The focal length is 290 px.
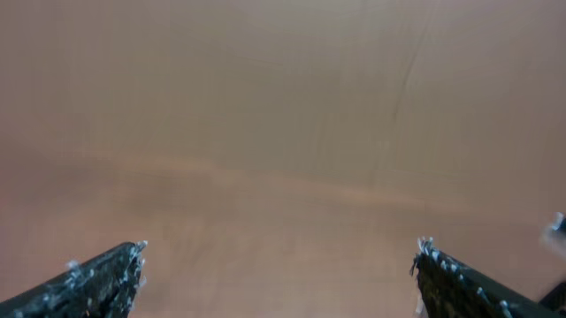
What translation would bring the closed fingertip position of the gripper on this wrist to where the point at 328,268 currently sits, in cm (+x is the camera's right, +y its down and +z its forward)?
(6.3, 11.8, 30.5)

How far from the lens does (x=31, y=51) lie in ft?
1.758

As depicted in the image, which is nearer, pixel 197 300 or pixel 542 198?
pixel 197 300

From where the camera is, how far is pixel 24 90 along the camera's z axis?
0.558 meters

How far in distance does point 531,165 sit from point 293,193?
23.49 inches

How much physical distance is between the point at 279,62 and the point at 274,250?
36.1cm

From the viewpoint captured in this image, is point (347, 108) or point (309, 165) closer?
point (347, 108)

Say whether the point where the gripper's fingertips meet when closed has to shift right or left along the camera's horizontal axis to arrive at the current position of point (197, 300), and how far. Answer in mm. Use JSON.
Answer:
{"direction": "left", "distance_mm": 93}

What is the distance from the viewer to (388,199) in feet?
2.138

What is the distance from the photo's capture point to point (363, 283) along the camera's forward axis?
0.387 metres

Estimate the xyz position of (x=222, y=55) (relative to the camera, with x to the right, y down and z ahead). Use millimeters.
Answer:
(-120, -204, 559)

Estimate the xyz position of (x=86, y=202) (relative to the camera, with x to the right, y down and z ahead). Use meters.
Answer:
(-0.299, 0.065, 0.430)

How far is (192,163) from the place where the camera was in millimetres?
624

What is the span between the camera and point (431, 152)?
66.1cm

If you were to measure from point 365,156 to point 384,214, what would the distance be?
140 millimetres

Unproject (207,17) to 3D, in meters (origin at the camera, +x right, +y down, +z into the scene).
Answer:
(-0.143, -0.267, 0.535)

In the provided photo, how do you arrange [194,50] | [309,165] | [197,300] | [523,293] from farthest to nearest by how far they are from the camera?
[309,165]
[194,50]
[523,293]
[197,300]

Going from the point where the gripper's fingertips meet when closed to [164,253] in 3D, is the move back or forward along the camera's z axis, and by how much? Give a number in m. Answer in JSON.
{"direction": "forward", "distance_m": 0.272}

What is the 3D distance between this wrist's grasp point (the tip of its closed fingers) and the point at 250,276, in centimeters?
29.1

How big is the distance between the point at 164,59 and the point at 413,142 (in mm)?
557

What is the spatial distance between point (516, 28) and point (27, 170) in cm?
95.4

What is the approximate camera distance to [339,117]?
2.028 ft

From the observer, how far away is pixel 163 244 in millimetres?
382

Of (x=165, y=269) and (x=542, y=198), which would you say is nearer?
(x=165, y=269)

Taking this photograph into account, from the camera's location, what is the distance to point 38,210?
393 millimetres

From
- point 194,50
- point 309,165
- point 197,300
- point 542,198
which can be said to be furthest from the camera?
point 542,198

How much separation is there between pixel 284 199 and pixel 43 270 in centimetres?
36.5
